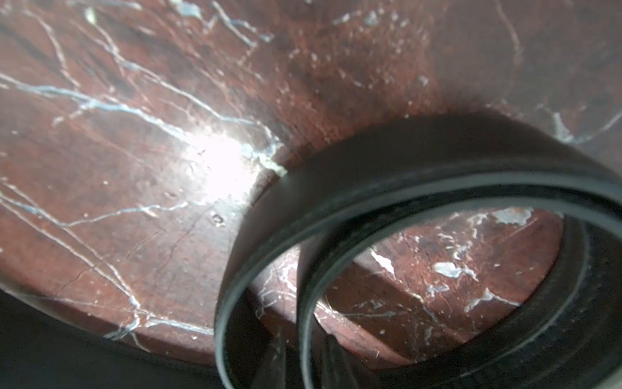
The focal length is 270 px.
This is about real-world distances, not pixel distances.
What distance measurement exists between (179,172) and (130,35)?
39mm

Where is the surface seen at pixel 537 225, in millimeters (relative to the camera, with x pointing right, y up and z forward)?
(84, -11, 104)

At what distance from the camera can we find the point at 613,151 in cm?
8.9

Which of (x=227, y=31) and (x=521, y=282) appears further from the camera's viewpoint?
(x=521, y=282)

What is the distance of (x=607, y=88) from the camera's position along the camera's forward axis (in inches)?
3.09

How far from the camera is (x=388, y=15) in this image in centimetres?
6.8

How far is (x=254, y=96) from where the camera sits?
0.078 m

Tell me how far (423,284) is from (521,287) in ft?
0.141

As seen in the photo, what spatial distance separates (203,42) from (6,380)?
0.500ft

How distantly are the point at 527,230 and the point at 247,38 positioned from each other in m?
0.116

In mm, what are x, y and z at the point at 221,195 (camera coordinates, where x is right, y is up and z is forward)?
(-32, 0, 95)

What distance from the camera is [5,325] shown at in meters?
0.117

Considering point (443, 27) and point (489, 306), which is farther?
point (489, 306)

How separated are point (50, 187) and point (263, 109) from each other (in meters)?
0.082

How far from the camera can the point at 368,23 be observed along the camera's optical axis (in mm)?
69

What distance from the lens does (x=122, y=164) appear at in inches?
3.48

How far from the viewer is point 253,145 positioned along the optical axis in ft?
0.281

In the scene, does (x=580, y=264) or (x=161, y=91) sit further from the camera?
(x=580, y=264)

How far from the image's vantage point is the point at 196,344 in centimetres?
14.5

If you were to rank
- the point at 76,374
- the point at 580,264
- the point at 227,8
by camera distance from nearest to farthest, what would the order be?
the point at 227,8
the point at 580,264
the point at 76,374

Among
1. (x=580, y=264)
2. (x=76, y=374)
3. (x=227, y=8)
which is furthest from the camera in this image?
(x=76, y=374)

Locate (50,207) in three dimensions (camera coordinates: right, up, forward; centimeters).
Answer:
(-9.7, -0.4, 9.7)

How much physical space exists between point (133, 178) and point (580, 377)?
0.179m
